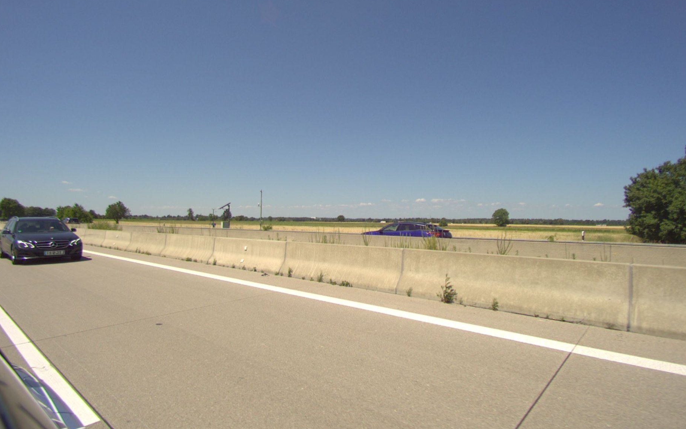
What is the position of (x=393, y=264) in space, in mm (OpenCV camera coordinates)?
(980, 939, 7293)

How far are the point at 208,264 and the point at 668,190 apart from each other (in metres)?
29.3

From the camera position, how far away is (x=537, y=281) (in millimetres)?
5594

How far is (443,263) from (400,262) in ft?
2.93

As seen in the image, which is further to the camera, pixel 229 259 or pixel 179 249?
pixel 179 249

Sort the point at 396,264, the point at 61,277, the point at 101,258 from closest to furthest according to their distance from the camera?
the point at 396,264, the point at 61,277, the point at 101,258

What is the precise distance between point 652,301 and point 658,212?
2775 cm

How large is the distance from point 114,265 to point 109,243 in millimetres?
7835

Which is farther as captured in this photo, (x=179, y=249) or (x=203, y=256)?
(x=179, y=249)

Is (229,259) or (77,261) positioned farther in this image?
(77,261)

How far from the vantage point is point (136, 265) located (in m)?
11.4

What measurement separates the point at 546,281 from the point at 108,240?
19.4 meters

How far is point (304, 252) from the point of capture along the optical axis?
9016 mm

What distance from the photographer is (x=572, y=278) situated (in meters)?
5.31

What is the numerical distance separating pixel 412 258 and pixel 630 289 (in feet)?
10.7

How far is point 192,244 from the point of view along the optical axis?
12.7 metres

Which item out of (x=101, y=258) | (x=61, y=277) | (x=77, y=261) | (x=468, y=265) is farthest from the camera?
(x=101, y=258)

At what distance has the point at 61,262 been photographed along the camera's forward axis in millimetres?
12517

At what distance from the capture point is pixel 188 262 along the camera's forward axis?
40.1ft

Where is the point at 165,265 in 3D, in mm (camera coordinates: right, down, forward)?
(-5516, 1527, 11633)

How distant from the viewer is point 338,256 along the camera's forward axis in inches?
325

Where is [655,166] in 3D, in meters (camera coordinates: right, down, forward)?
(22.56, -3.36, 26.88)

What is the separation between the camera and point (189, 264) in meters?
11.6
